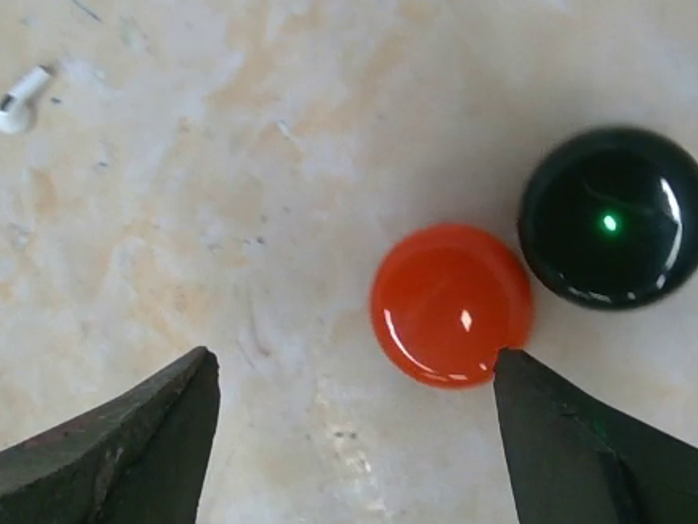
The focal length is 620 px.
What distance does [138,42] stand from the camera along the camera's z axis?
23.5 cm

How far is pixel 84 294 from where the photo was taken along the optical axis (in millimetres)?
261

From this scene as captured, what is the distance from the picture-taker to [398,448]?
20.9cm

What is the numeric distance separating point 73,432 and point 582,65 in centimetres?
15.5

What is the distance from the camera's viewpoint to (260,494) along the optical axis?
9.27 inches

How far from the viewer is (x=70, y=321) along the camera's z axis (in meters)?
0.267

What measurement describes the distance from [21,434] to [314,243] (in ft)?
0.588

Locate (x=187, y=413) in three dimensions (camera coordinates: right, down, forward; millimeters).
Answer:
(-31, 29, 121)

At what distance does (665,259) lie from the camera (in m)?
0.151

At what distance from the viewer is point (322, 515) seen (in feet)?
0.738

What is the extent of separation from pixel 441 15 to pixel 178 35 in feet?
0.323

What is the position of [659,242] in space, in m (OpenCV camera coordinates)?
(0.077, -0.005, 0.150)

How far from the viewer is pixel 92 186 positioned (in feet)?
0.830

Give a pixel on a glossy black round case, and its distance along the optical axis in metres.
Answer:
(616,216), 0.154 metres

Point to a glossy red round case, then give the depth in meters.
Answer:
(451, 305), 0.174 meters

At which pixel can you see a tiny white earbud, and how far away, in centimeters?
(21, 102), 25.1 centimeters

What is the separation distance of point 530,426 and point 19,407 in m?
0.253

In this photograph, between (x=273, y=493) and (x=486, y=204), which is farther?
(x=273, y=493)

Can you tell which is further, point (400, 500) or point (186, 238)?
point (186, 238)

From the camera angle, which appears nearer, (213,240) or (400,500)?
(400,500)
